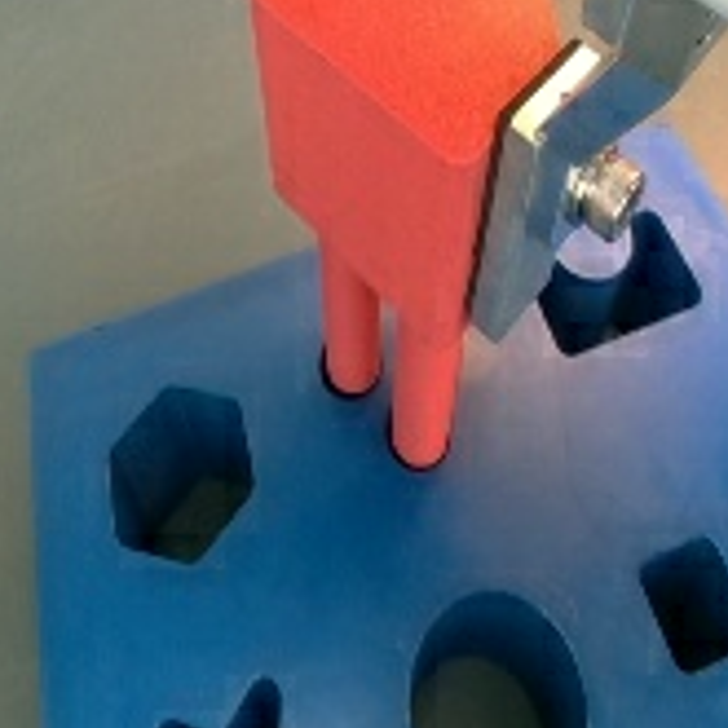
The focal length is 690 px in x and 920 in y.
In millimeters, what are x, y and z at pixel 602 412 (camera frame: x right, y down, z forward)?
(69, 10, 201)

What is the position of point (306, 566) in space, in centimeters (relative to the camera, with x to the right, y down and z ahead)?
(-1.5, 4.0, 18.5)

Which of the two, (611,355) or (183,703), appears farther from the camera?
(611,355)

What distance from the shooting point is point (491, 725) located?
0.21 m

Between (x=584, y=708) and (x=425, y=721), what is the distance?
0.06 m

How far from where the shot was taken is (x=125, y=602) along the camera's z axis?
18.2 cm

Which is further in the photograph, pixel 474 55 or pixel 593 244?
pixel 593 244

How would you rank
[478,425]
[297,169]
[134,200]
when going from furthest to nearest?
[134,200] > [478,425] > [297,169]

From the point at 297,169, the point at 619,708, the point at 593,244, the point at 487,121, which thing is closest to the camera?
the point at 487,121

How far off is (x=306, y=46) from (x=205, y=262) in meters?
0.18

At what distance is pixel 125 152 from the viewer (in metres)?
0.32

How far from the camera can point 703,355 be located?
0.21 m

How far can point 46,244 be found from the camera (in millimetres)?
295

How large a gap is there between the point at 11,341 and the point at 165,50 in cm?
13.9

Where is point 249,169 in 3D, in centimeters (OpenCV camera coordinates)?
(-5.2, -6.6, 31.0)

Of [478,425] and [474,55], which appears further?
[478,425]

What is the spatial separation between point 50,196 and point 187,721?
0.21 m

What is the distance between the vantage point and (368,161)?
0.414 feet

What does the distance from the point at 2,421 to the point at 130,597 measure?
0.11 m

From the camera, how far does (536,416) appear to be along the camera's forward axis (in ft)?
0.66

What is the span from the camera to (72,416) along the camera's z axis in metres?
0.20

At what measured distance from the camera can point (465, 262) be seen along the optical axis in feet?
0.42

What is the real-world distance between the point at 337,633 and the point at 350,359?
54 mm
